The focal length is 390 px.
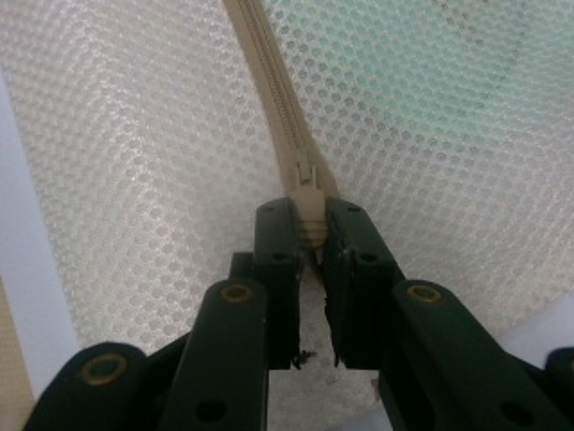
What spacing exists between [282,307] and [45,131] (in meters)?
0.108

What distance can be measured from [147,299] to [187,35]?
0.094 metres

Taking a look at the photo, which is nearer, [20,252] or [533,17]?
[20,252]

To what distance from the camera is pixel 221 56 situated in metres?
0.138

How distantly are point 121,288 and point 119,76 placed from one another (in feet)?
0.239

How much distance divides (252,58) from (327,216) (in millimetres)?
72

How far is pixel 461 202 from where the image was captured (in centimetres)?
13.6

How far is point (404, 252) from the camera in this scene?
134 millimetres

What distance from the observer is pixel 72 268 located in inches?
4.82

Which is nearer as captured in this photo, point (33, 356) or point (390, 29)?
point (33, 356)

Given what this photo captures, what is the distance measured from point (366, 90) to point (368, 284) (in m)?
0.088

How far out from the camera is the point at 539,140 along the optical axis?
14.2 cm

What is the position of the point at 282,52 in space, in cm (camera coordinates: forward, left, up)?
(13.6, 0.2, 5.7)

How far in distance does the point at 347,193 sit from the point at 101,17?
0.352 feet

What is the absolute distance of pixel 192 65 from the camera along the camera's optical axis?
13.7 centimetres

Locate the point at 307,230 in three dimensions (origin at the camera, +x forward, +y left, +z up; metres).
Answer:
(0.100, -0.005, -0.004)

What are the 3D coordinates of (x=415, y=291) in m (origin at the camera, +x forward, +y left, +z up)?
(0.072, -0.023, -0.014)

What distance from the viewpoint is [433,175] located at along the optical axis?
13.7 cm

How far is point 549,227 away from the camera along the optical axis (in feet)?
0.447

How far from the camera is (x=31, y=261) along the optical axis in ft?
0.403
